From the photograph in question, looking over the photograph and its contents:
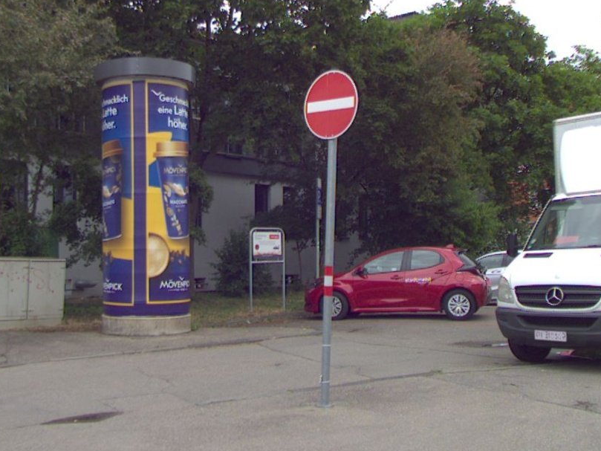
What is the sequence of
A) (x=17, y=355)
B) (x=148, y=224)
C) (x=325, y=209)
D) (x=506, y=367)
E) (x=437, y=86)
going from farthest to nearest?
(x=325, y=209) > (x=437, y=86) > (x=148, y=224) > (x=17, y=355) > (x=506, y=367)

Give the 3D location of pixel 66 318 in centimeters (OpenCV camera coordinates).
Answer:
(-426, 162, 1300)

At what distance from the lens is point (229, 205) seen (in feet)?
79.2

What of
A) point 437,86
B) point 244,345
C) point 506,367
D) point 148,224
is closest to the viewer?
point 506,367

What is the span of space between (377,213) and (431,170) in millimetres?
2315

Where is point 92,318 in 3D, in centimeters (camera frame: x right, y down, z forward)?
(-390, 167, 1346)

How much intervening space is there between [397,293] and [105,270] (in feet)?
21.2

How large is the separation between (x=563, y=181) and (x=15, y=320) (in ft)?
29.6

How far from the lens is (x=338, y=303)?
51.3 feet

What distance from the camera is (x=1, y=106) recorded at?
34.5ft

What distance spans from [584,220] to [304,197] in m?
13.6

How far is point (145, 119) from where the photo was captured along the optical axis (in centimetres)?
1121

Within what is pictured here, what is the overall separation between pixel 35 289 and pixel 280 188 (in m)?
14.5

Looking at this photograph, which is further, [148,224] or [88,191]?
[88,191]

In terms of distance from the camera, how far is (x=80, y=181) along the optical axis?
579 inches

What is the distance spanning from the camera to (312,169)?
845 inches

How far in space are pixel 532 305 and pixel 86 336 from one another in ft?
19.9

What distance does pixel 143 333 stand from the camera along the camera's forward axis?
11.0m

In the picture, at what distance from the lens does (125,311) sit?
11.2 m

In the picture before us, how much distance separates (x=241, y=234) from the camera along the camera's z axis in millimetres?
20569

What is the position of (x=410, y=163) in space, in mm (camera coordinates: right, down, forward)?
(2792, -1546, 19530)

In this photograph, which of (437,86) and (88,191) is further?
(437,86)

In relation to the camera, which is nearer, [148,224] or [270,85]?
[148,224]
